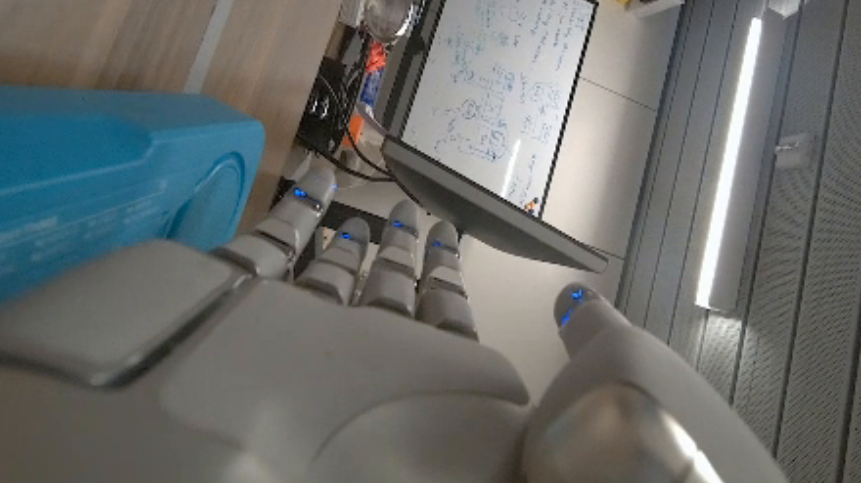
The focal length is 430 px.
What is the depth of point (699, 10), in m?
2.405
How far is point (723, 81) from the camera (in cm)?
208.9
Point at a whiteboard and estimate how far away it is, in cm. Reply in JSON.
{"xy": [490, 104], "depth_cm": 207.0}
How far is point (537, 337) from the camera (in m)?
2.336
